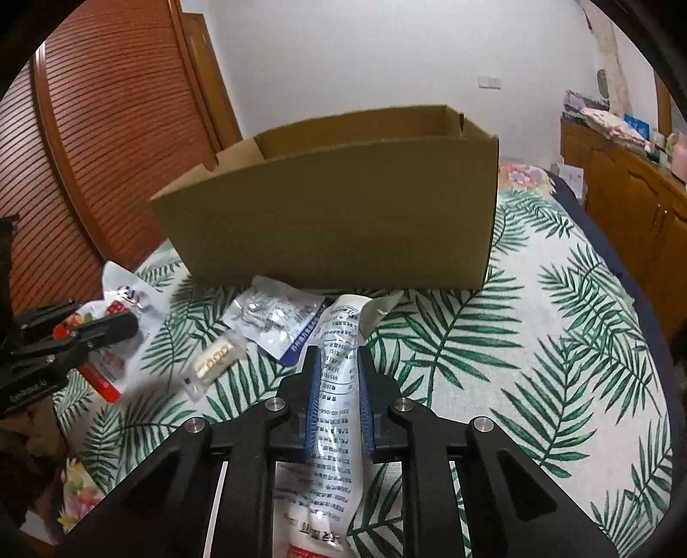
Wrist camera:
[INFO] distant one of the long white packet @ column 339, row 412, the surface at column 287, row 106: surface at column 287, row 106
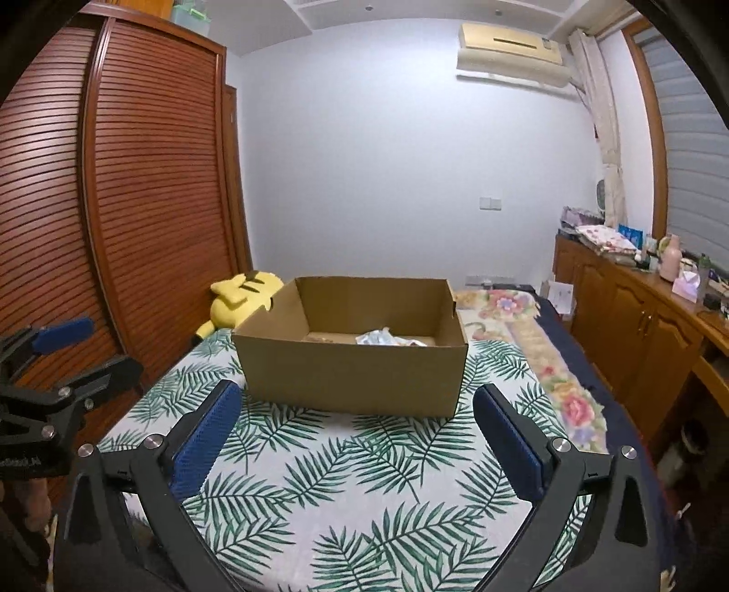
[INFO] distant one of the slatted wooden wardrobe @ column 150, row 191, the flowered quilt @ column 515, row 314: flowered quilt
